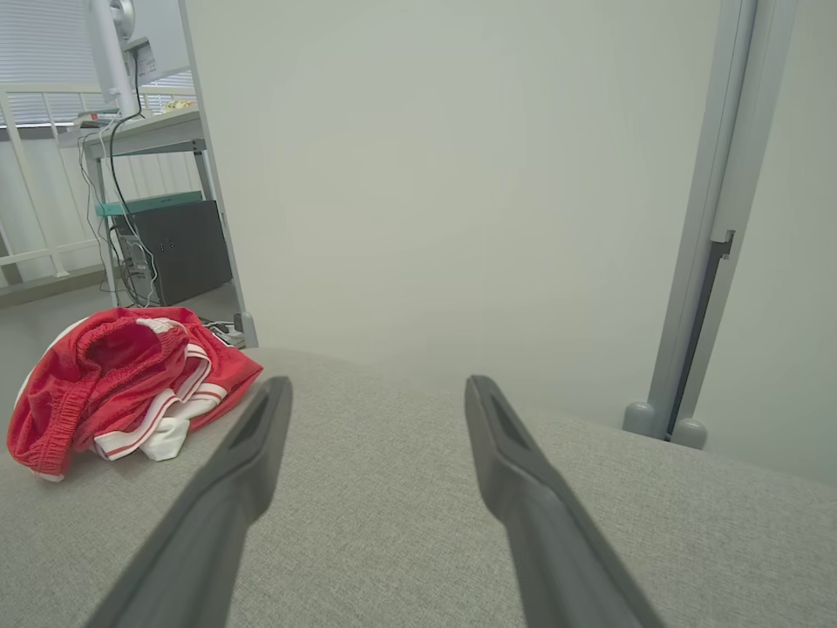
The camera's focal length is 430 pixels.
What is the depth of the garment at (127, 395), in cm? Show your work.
True size ≈ 20.8 cm
Edges: (60, 480), (193, 313)
Apparent size = √((193 − 60)² + (480 − 313)²) = 213 px
Distance = focal length × true size ÷ apparent size = 430 × 20.8 ÷ 213 = 42.0 cm
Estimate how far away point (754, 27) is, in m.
0.43
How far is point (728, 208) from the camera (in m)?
0.50
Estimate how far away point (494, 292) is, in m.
0.73
